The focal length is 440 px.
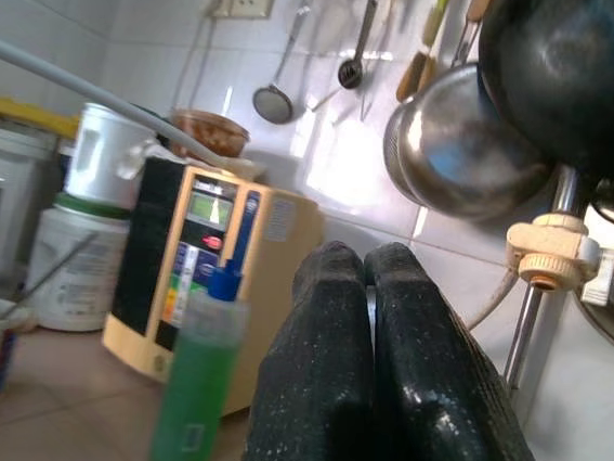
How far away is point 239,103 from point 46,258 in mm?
388

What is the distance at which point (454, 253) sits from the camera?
0.553m

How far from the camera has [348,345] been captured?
0.198 feet

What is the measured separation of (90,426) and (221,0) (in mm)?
709

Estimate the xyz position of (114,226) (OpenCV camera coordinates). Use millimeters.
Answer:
(-291, -7, 667)

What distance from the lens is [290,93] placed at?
70.7cm

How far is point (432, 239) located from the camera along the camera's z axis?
569 mm

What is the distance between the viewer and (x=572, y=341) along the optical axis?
1.564 ft

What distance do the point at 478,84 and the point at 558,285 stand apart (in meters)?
0.223

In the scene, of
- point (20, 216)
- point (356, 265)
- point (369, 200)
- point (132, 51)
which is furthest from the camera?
point (132, 51)

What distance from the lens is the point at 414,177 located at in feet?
1.556

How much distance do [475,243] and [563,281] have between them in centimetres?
22.8

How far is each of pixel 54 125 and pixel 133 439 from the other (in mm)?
588

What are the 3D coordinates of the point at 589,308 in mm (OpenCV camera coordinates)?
(301, 83, 452)

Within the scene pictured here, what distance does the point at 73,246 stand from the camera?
2.099 feet

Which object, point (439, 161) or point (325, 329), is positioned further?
point (439, 161)

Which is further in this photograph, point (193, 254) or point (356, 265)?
point (193, 254)

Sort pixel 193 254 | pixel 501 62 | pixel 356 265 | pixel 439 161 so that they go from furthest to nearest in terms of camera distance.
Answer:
1. pixel 193 254
2. pixel 439 161
3. pixel 501 62
4. pixel 356 265

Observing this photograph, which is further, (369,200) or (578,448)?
(369,200)

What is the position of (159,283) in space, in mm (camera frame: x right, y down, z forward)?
(-183, 66, 549)

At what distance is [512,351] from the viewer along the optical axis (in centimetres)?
47.8

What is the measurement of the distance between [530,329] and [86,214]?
61.4cm

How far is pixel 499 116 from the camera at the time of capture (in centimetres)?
42.6
